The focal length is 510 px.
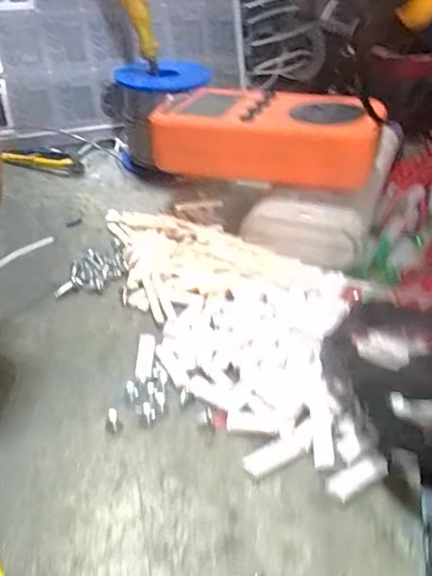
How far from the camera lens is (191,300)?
0.805ft

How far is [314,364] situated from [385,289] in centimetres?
5.9

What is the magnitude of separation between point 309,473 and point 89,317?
121mm

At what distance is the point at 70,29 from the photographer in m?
0.376

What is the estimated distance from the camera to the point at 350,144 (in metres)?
0.258

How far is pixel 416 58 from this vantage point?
0.399 m

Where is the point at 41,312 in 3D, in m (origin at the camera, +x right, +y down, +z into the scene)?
(-0.082, 0.012, 0.237)

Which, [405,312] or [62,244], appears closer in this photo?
[405,312]

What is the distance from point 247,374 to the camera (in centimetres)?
20.6

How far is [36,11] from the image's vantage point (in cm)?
36.5

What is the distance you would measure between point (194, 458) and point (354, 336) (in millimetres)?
85

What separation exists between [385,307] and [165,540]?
0.135 metres

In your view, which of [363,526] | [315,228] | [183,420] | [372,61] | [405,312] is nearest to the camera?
[363,526]

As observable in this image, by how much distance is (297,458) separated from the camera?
0.581 feet

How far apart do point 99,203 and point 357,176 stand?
0.161 metres

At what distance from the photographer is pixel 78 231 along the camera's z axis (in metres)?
0.301

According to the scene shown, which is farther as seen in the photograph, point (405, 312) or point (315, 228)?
point (315, 228)

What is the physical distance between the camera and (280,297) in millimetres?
246

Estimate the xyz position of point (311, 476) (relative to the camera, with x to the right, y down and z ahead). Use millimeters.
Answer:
(32, 64, 172)

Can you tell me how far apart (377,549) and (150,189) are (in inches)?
10.21

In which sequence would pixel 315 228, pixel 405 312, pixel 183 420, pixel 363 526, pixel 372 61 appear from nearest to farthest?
pixel 363 526, pixel 183 420, pixel 405 312, pixel 315 228, pixel 372 61

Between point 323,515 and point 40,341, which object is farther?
point 40,341

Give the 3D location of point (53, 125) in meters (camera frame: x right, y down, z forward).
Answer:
(-0.123, -0.123, 0.385)
